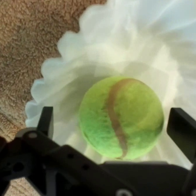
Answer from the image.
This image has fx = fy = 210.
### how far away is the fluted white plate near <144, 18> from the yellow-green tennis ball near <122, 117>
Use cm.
6.6 centimeters

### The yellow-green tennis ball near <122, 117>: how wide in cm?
6.0 centimeters

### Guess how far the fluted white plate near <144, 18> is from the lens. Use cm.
13.8 centimeters

